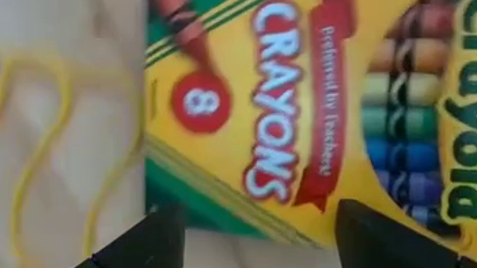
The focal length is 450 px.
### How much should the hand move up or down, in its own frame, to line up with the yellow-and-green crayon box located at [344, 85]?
up by 32 millimetres

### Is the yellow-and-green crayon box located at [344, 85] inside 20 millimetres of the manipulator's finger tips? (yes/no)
no

